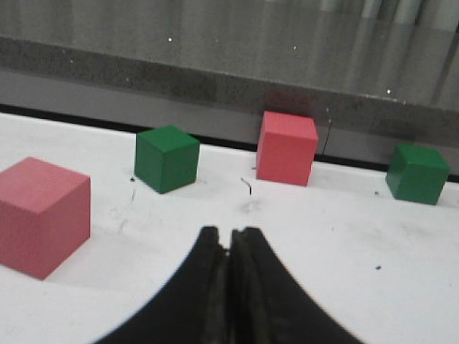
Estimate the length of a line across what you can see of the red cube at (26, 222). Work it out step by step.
Physical size ≈ 8.2 cm
Edges: (12, 267), (46, 163)
Apparent size = sqrt((46 - 12)^2 + (267 - 163)^2) = 109 px
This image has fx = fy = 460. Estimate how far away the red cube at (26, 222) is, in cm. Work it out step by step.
Distance from the camera = focal length * physical size / apparent size = 460 * 8.2 / 109 = 34.6 cm
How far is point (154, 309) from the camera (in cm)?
7.8
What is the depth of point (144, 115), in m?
0.575
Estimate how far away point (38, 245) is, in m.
0.325
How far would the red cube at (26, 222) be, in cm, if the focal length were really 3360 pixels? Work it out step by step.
Distance from the camera = focal length * physical size / apparent size = 3360 * 8.2 / 109 = 252.8 cm
